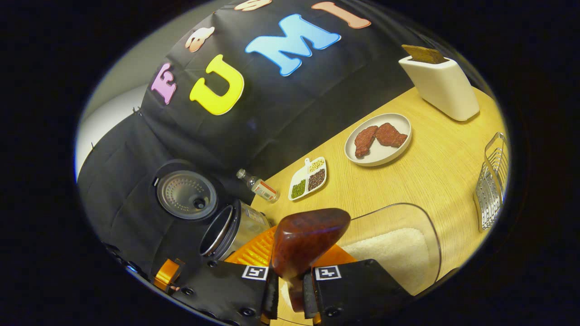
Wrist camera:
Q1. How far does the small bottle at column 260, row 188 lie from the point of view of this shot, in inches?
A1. 21.6 in or so.

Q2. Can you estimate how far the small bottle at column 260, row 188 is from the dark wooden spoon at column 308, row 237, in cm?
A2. About 51.6 cm apart.

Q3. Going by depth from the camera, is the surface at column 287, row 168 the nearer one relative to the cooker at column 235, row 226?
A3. no

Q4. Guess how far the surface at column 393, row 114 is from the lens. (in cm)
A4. The surface at column 393, row 114 sits about 32.9 cm away.

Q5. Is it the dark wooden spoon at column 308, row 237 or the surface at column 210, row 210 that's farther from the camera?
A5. I'd go with the surface at column 210, row 210.

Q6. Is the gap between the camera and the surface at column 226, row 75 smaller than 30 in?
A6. yes

